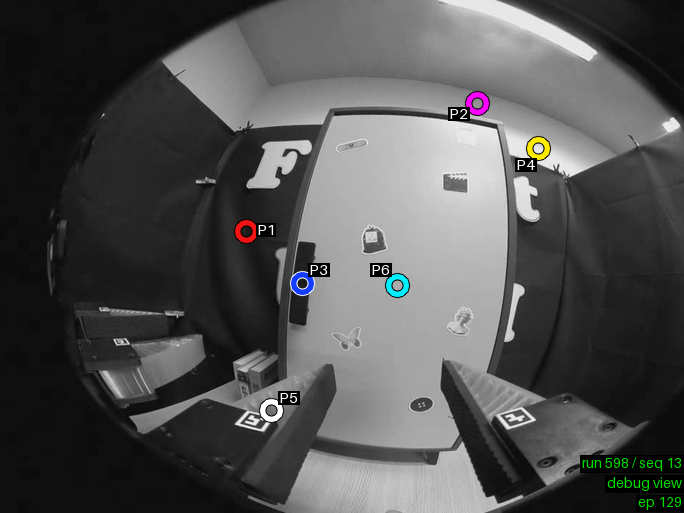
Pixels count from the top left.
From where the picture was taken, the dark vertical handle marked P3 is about 336 millimeters away.
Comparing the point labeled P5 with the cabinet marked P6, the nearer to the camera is the point labeled P5.
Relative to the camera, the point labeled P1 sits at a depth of 927 millimeters.
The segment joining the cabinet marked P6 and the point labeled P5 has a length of 257 millimeters.
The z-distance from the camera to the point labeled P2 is 1028 millimeters.
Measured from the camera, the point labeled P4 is 856 millimeters away.
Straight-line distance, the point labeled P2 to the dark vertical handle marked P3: 1713 millimeters.
